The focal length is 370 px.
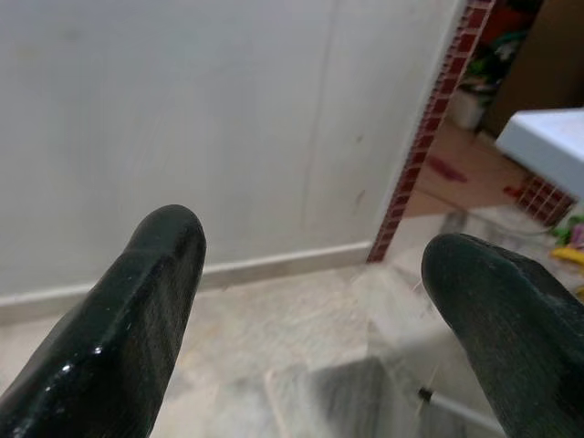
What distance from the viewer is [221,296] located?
42.37 inches

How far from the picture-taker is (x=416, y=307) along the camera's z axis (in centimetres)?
117.1

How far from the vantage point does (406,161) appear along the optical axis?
103.1 centimetres

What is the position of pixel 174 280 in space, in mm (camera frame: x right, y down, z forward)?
(-25, 13, 77)

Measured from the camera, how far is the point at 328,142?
0.916 metres

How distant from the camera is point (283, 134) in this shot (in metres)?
0.857

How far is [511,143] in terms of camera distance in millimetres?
511

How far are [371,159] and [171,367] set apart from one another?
974 mm

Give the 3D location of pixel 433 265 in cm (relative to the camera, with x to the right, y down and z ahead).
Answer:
(3.8, 1.3, 10.1)

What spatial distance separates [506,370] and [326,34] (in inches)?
31.50

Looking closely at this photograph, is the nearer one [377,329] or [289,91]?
[289,91]

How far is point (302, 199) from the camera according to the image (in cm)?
100.4

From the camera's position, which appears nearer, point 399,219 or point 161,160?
point 161,160

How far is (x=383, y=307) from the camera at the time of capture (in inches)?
45.27

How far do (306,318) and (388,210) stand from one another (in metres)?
0.409

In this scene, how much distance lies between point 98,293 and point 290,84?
0.790m

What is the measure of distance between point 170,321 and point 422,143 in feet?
3.355

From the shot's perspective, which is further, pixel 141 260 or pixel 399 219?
pixel 399 219

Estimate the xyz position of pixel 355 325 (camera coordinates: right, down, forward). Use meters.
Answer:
(0.172, 0.313, 1.079)

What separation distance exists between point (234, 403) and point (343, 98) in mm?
753

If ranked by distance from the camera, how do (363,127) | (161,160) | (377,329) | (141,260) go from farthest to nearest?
(377,329) > (363,127) > (161,160) > (141,260)

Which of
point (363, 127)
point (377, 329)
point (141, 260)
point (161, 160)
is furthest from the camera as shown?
point (377, 329)

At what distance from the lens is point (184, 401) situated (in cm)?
85.1
